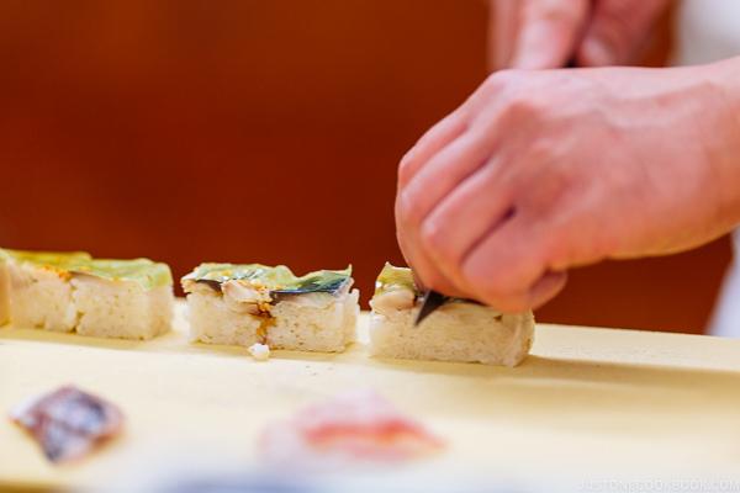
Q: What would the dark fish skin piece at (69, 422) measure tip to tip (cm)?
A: about 3.3 centimeters
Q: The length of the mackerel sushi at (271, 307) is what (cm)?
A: about 6.5 centimeters
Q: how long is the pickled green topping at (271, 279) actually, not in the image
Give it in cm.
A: about 6.4 centimeters
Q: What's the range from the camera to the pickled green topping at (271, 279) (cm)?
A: about 57.1 centimeters
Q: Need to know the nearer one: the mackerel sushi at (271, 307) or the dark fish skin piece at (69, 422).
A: the dark fish skin piece
